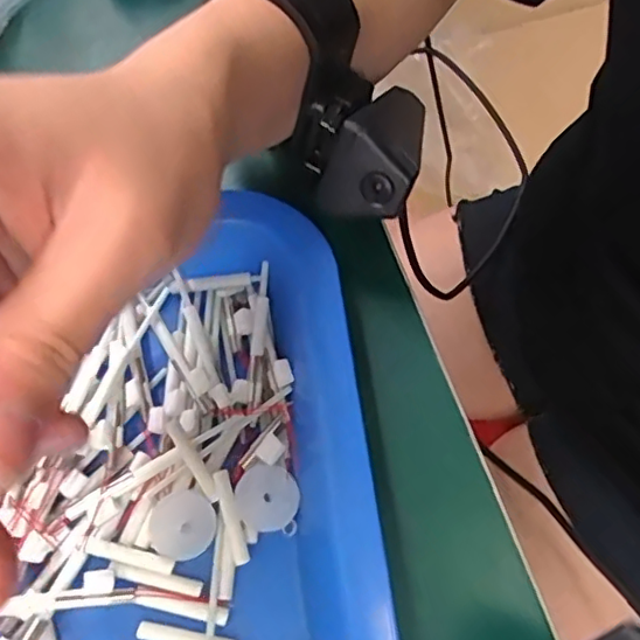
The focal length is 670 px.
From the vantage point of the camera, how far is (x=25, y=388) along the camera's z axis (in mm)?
121

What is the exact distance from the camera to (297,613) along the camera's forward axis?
0.216 metres

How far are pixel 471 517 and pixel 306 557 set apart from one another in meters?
0.062

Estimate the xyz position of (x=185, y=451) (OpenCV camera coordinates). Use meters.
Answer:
(-0.045, 0.044, 0.224)

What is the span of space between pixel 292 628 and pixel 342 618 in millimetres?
17

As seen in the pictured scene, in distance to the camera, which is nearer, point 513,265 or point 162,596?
point 162,596

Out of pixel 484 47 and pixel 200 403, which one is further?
pixel 484 47

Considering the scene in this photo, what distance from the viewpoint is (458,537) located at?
239 mm

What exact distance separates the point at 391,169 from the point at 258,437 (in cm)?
10.1

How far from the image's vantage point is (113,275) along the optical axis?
134 millimetres

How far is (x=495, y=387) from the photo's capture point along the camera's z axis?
1.662 feet

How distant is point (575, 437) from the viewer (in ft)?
1.558

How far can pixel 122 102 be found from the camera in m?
0.148

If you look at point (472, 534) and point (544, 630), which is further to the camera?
point (472, 534)

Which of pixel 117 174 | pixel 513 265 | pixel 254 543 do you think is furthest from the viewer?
pixel 513 265

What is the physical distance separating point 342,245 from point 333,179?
0.106ft

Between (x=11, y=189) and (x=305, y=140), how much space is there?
12.9 centimetres

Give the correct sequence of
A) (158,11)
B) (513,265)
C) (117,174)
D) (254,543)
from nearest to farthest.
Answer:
1. (117,174)
2. (254,543)
3. (158,11)
4. (513,265)

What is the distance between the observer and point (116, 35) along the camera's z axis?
0.324 metres

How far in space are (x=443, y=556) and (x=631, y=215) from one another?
7.20 inches

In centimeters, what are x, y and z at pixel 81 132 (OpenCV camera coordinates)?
(-4.8, -3.8, 13.6)

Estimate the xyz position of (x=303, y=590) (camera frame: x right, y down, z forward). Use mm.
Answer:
(-6, 88, 218)

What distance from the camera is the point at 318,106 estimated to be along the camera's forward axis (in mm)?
231
